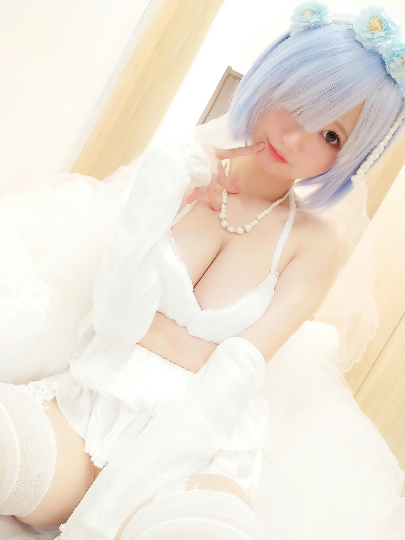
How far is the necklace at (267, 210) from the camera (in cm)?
68.0
